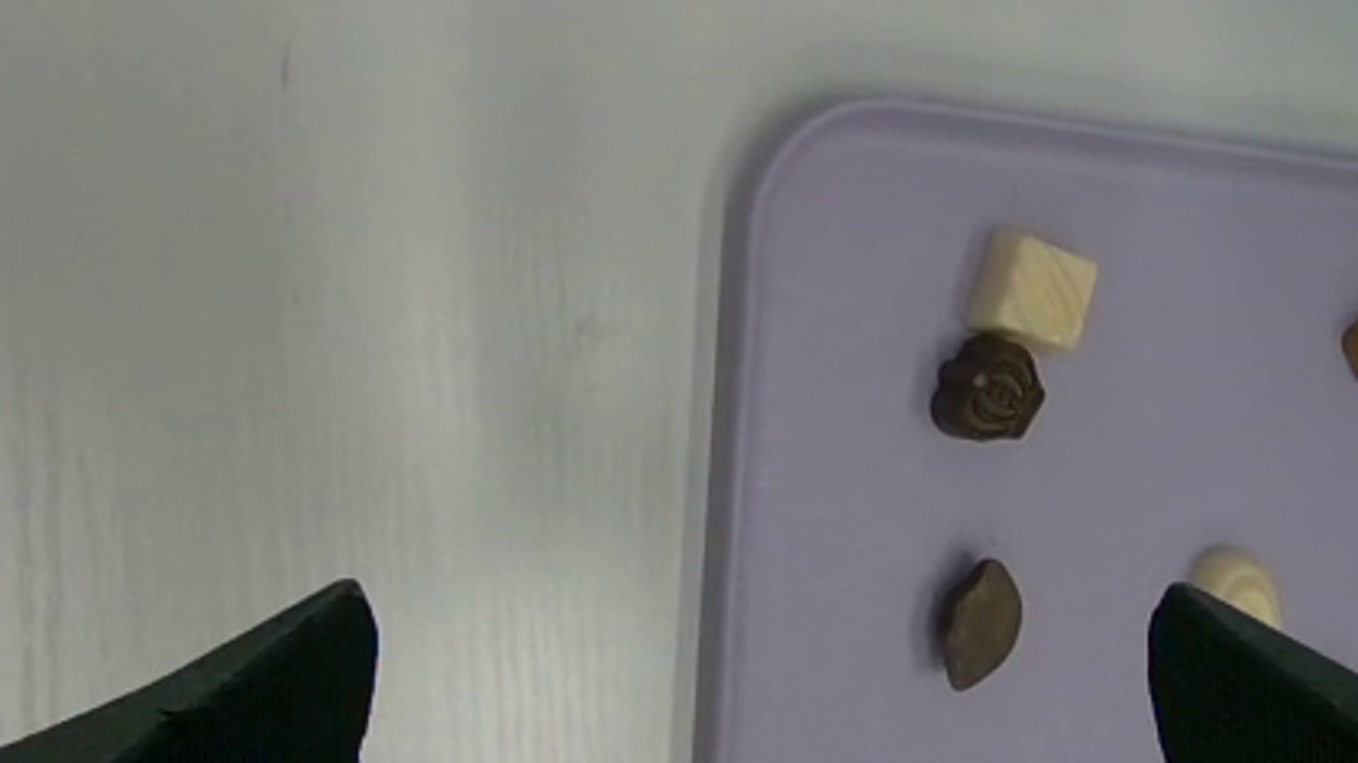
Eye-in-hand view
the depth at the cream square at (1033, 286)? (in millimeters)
It's about 311 mm away.
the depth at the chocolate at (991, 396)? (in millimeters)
It's about 306 mm away.
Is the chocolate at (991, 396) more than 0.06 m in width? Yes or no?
no
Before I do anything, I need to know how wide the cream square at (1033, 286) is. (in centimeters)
Roughly 3 cm.
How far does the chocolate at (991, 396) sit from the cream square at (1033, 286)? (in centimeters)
3 cm
